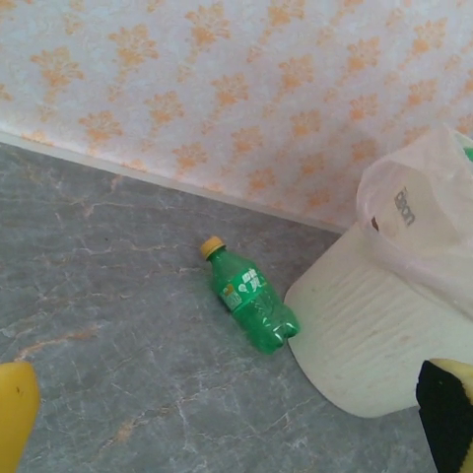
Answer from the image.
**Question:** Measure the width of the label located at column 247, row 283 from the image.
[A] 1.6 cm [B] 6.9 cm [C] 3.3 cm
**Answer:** C

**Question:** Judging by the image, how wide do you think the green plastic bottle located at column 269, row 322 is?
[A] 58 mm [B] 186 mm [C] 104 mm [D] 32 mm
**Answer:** A

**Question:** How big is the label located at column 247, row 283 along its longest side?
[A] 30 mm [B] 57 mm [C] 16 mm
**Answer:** B

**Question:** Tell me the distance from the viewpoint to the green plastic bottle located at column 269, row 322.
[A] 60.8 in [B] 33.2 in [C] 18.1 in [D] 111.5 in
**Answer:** C

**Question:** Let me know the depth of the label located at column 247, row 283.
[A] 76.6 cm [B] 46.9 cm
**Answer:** B

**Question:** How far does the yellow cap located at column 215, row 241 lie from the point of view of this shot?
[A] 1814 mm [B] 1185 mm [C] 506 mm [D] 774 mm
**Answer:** C

